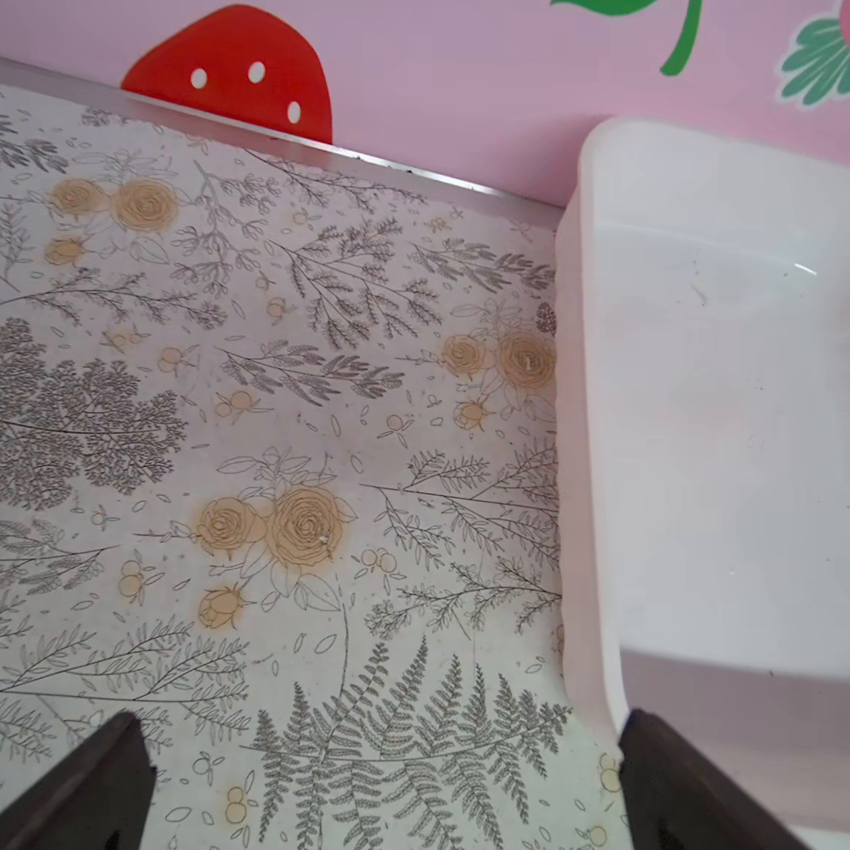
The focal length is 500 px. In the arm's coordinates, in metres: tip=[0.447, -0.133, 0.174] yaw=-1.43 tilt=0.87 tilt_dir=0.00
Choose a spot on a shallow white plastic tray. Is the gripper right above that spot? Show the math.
Shallow white plastic tray: at (821, 590)
Going straight down, the gripper lands at: (338, 689)
Offset right in the picture ≈ 0.279 m
Offset up in the picture ≈ 0.046 m
Picture right, in the arm's axes = (cos(yaw), sin(yaw)) = (cos(-1.43), sin(-1.43)) = (0.140, -0.990)
Picture up, in the arm's axes = (-sin(yaw), cos(yaw)) = (0.990, 0.140)
Move = offset right · picture right + offset up · picture up = 0.279 · (0.140, -0.990) + 0.046 · (0.990, 0.140) = (0.085, -0.270) m
New position = tip + move = (0.447, -0.133) + (0.085, -0.270) = (0.532, -0.403) m
Length of the move = √(0.085² + (-0.270)²) = 0.283 m
Lined up (within 0.02 m)? 0.283 ≥ 0.02, so no
